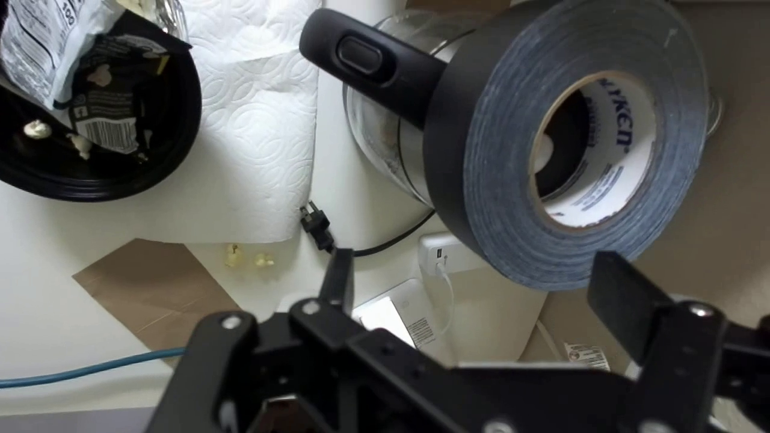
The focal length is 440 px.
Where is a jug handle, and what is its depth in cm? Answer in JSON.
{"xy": [381, 65], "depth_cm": 24.2}
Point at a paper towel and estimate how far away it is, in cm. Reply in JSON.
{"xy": [231, 197], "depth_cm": 44.7}
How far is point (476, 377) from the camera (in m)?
0.091
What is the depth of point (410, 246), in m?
0.554
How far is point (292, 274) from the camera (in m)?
0.520
